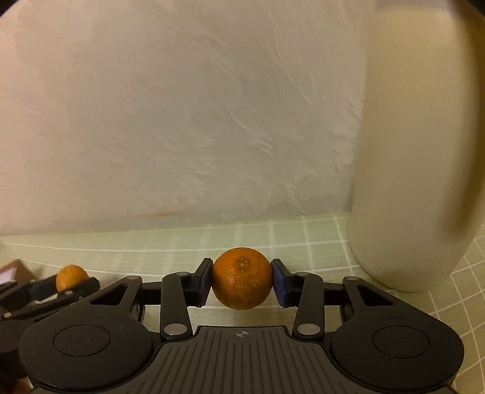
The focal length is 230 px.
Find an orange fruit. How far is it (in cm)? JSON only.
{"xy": [241, 271], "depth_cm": 11.5}
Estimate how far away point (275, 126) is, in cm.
21.1
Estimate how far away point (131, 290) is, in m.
0.08
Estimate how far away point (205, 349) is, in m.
0.05
